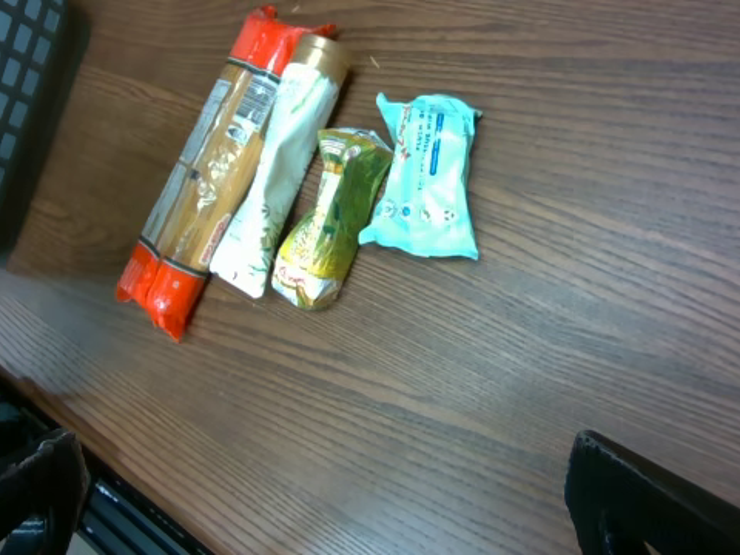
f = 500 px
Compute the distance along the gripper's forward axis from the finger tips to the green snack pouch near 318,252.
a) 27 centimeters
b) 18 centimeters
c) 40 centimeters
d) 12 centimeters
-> a)
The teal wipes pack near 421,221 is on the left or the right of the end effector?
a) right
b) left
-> a)
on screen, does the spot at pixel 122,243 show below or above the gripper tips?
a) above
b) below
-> a)
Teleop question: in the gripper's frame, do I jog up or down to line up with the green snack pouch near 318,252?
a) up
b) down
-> b)
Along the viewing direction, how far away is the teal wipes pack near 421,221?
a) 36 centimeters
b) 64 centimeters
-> a)
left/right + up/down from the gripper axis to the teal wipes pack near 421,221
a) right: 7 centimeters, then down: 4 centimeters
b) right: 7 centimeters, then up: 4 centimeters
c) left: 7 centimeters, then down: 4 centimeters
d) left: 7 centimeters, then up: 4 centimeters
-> a)
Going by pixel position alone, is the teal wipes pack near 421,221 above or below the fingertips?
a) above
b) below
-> a)
